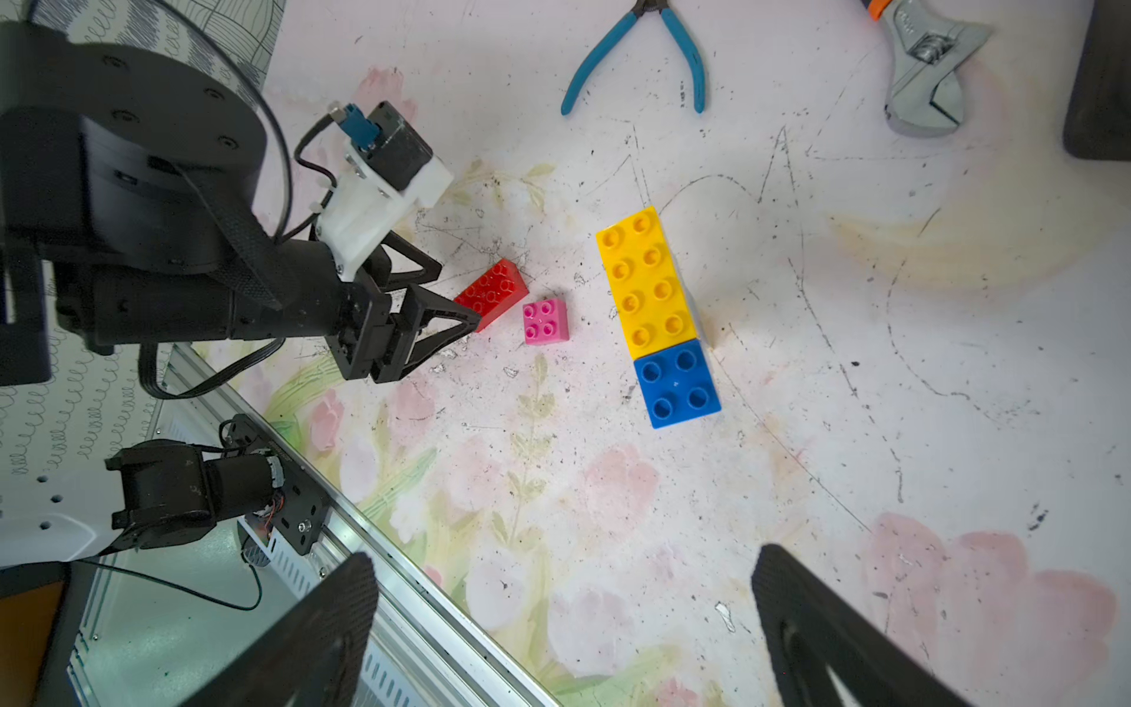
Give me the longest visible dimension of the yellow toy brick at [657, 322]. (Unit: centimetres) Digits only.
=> 6.3
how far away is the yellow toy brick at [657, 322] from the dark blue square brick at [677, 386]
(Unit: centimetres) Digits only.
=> 2.9
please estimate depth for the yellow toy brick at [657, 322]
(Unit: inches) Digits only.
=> 7.3
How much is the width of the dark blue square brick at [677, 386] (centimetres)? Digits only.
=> 3.0
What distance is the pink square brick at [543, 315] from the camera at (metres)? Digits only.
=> 0.321
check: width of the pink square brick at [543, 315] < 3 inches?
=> yep
